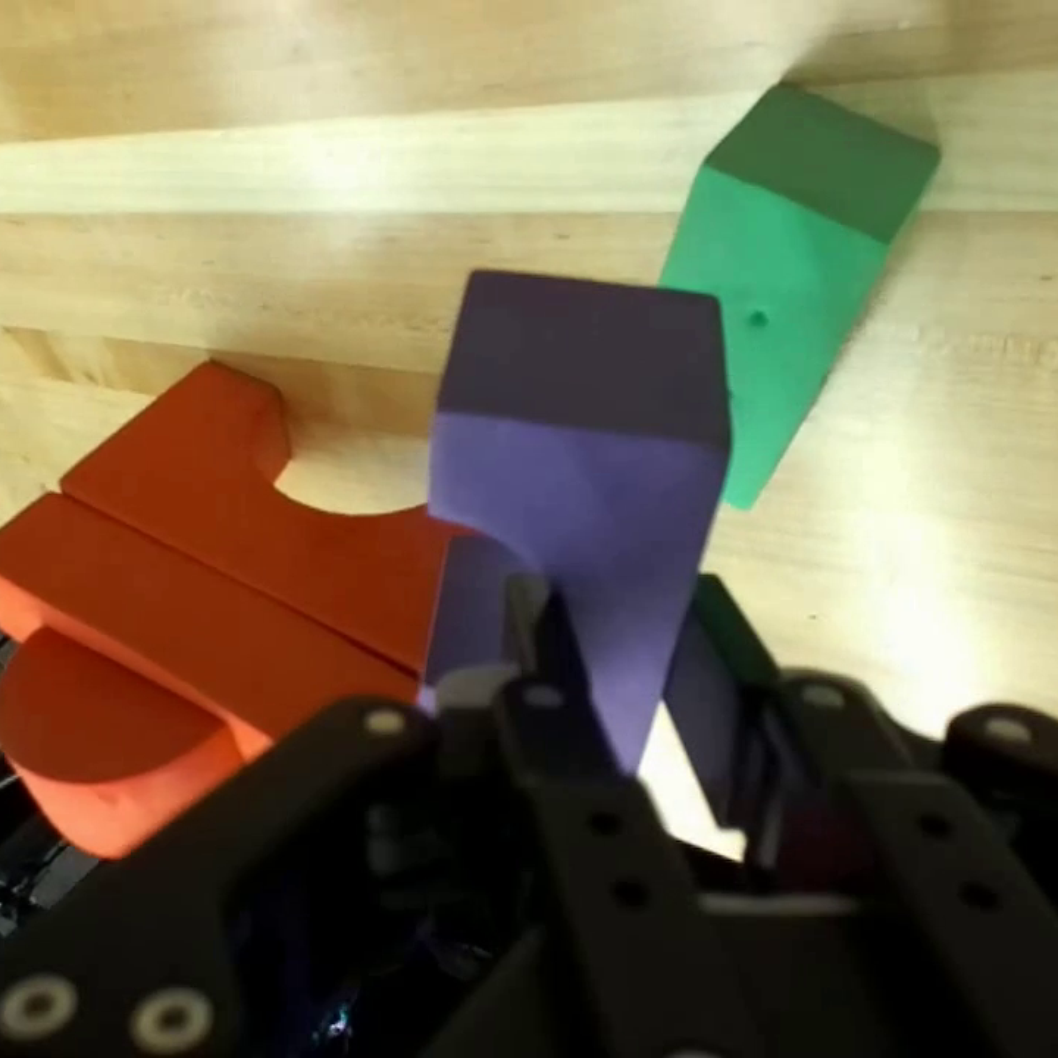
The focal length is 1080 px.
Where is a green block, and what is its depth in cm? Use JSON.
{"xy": [788, 281], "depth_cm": 19.9}
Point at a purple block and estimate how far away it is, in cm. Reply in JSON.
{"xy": [581, 440], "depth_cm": 13.8}
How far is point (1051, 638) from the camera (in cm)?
25.9
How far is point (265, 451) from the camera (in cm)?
37.5
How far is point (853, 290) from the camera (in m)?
0.193
